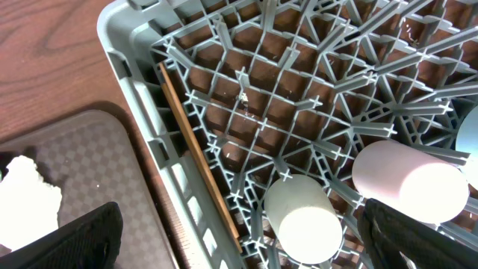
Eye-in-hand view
Operator: Camera's-eye view: which sideways move, right or left, would carry the gripper clear of the white cup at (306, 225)?
[a] right
[b] left
Robot: [b]
Operator: If the camera swivels sideways, in which direction, right or left, is the grey rack at (412, 110) lost before it is ever centred?
[a] right
[b] left
Robot: [b]
